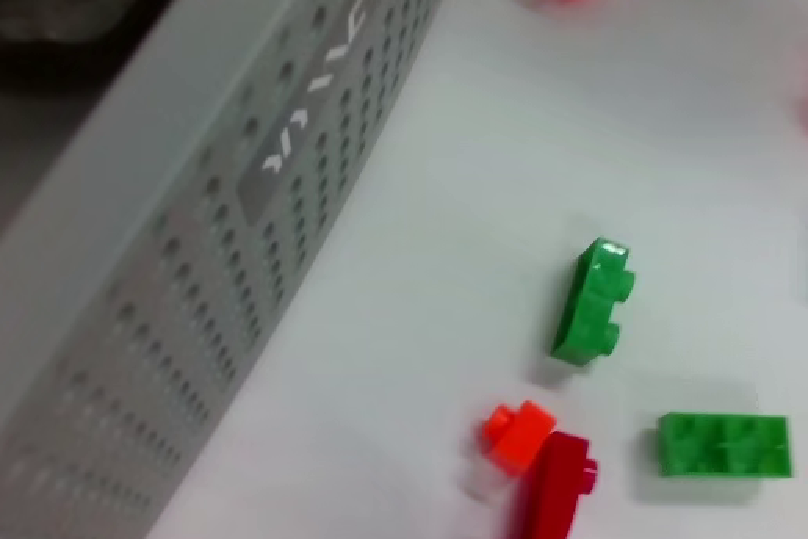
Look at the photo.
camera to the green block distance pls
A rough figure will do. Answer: 10 in
